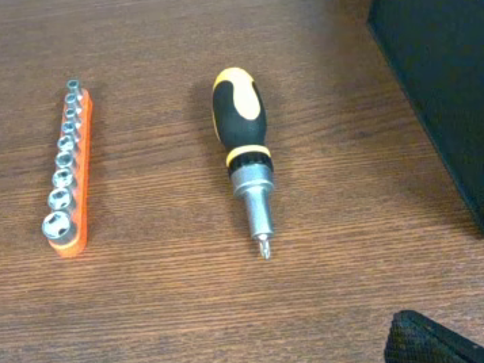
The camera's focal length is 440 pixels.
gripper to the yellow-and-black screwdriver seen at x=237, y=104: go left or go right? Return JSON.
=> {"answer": "right"}
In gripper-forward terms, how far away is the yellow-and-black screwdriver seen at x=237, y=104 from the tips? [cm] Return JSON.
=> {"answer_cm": 17.1}
